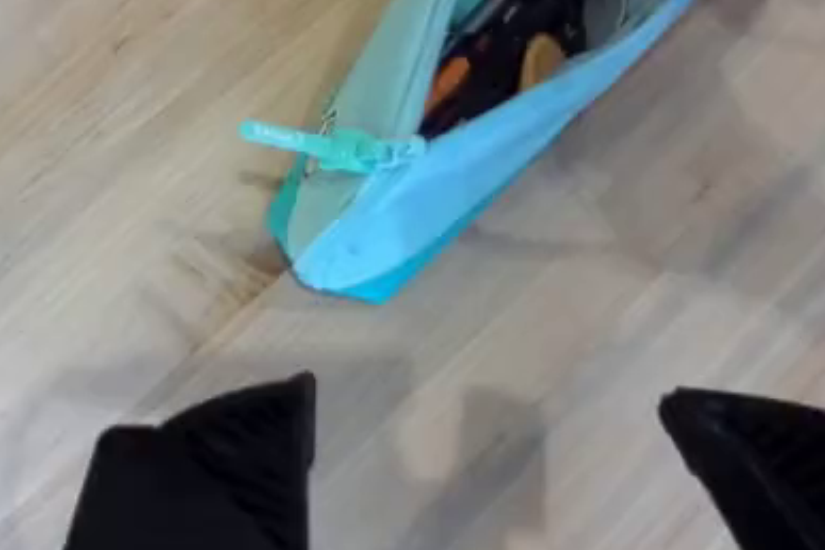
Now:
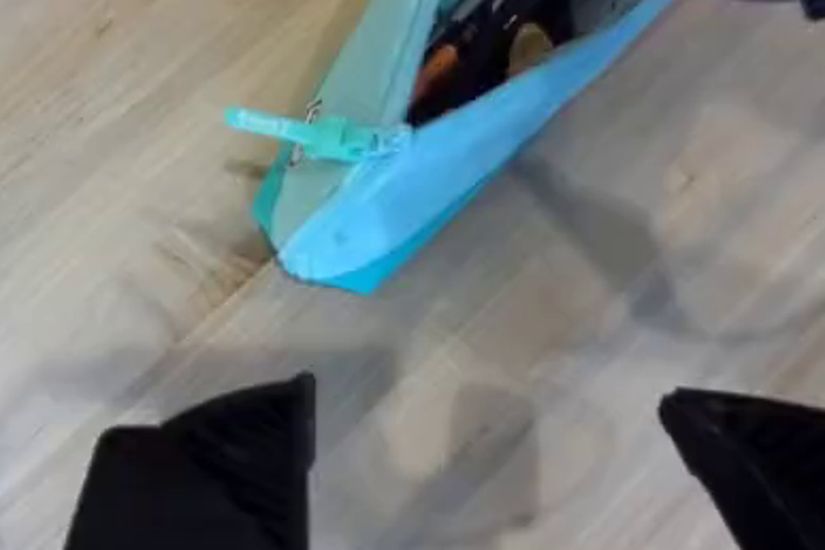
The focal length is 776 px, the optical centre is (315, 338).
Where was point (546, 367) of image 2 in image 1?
[561, 375]
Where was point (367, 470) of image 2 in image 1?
[382, 478]
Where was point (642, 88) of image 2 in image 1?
[656, 96]
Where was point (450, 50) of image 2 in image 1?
[463, 62]
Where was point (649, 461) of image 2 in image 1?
[665, 468]
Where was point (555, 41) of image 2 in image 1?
[568, 52]
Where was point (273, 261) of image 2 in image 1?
[288, 271]
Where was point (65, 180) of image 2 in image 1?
[83, 192]
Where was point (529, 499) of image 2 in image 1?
[543, 506]
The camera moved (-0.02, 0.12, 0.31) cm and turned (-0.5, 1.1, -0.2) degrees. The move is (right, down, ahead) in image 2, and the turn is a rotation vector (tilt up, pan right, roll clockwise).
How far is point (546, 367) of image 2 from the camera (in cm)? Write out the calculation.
Match in image 1: (561, 375)
Lens distortion: small
With the camera's turn undone = (561, 375) rotated by (0.5, -1.1, 0.2) degrees = (544, 369)
Disparity in x = 544 - 546 = -2 px, too small to triangulate
Estimated depth ≈ 41.1 cm
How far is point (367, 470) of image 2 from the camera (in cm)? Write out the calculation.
Match in image 1: (382, 478)
Lens distortion: small
With the camera's turn undone = (382, 478) rotated by (0.5, -1.1, 0.2) degrees = (366, 471)
Disparity in x = 366 - 367 = -1 px, too small to triangulate
Estimated depth ≈ 39.3 cm
